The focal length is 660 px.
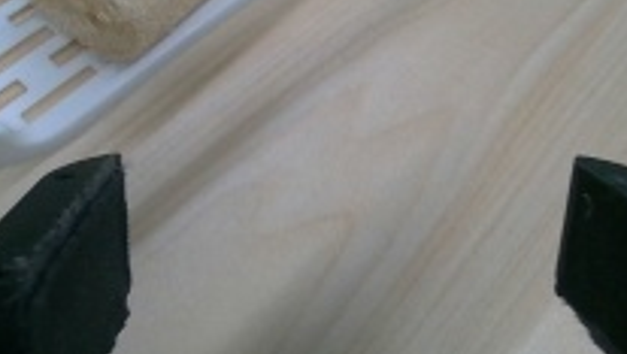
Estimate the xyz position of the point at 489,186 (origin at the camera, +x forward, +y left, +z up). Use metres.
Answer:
(0.170, -0.045, -0.002)

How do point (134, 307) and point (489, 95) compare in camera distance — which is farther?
point (489, 95)

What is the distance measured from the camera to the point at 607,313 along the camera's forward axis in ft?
0.296

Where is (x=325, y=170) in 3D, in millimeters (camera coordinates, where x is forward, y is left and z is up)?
(166, -3, 2)

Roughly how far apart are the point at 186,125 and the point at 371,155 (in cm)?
4.8

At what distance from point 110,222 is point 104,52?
87 mm

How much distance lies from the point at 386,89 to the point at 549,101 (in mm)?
46

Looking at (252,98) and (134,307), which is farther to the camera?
(252,98)

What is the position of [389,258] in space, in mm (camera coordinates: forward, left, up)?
(158, -18, -19)

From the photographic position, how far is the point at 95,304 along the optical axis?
3.35 inches

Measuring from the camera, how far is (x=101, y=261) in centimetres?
8.7

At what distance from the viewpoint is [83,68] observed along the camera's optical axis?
0.170 meters

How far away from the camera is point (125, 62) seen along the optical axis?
165 millimetres

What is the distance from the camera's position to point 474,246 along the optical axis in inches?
6.37

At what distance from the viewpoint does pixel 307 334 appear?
0.148m

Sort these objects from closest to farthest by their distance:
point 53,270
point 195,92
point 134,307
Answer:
point 53,270 < point 134,307 < point 195,92

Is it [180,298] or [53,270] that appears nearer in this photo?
[53,270]

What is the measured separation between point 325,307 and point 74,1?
91 millimetres

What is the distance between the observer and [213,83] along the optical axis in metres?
0.174

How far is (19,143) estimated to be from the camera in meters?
0.152

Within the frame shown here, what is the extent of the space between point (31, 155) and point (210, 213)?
0.150 ft

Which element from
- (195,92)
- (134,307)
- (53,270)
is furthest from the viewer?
(195,92)
